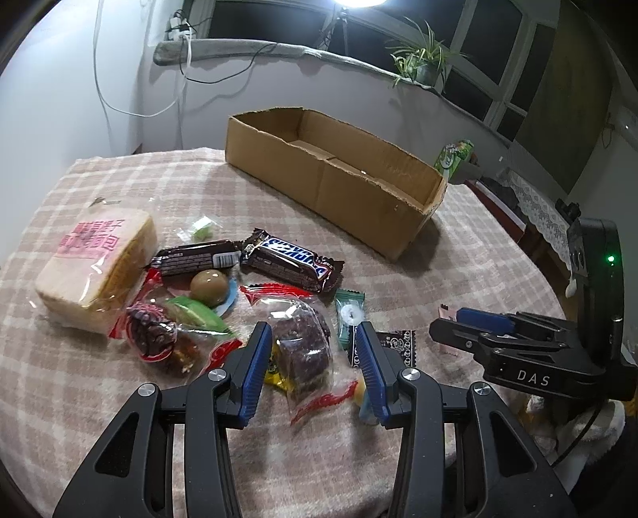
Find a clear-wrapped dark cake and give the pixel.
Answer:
(305, 347)

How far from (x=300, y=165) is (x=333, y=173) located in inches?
1.47

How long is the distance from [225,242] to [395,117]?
32.45 inches

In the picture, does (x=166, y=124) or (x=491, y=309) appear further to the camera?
(x=166, y=124)

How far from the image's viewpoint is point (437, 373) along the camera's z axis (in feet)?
0.52

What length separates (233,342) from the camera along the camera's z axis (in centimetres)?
12.4

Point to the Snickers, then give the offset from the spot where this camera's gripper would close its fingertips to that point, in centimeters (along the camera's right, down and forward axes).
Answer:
(293,259), offset (-1.5, -3.9, 5.1)

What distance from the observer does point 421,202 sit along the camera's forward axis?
0.33m

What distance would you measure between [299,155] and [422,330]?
7.62 inches

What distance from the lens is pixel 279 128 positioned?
1.126ft

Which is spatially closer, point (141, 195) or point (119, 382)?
point (119, 382)

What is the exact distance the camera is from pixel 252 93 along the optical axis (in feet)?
1.86

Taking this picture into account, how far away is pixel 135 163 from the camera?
0.828 ft

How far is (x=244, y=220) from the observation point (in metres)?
0.23

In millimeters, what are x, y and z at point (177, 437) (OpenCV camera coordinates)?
(-75, 95, 94)

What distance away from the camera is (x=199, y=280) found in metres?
0.15

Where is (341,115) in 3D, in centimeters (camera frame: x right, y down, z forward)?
(8.9, -48.1, 68.1)

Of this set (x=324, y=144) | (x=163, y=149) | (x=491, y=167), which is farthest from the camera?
(x=491, y=167)

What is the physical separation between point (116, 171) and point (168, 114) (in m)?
0.47
